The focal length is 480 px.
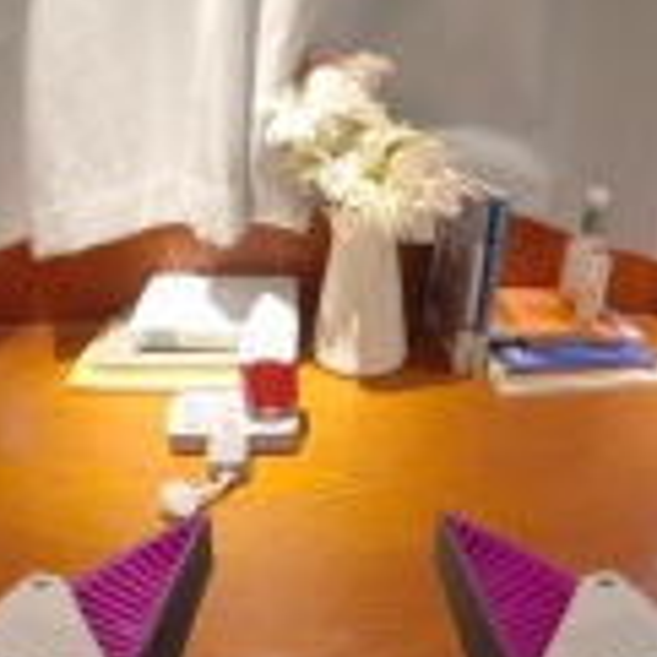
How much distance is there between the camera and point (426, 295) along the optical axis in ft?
2.40

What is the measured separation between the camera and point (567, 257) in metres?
0.64

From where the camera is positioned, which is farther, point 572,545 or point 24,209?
point 24,209

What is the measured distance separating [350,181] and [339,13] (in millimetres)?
301

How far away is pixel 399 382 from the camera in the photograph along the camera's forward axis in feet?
1.99

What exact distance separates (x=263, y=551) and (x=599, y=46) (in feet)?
2.59

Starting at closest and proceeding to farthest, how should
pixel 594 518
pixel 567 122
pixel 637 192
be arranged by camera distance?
pixel 594 518
pixel 637 192
pixel 567 122

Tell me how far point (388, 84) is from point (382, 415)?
1.490 ft

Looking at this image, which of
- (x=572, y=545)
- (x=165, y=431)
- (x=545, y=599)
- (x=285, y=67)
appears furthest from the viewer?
(x=165, y=431)

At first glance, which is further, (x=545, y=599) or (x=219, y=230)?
(x=219, y=230)

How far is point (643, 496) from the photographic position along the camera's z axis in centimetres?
40.1

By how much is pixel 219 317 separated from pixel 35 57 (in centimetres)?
42.7

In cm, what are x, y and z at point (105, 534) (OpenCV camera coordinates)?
(-20.5, 19.1, 37.5)

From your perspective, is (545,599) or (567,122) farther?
(567,122)

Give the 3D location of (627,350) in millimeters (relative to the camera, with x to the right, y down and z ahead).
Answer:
(459, 31, 624)

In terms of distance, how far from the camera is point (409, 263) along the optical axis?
72.7cm

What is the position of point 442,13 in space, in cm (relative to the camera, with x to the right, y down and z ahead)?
(16.5, -44.9, 55.3)

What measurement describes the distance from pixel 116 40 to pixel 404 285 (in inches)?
22.10

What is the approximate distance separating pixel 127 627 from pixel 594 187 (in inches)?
30.22

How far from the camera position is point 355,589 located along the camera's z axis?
341mm

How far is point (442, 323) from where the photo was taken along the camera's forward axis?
2.184 ft

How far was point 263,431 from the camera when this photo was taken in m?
0.47

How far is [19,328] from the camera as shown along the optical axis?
2.412 ft
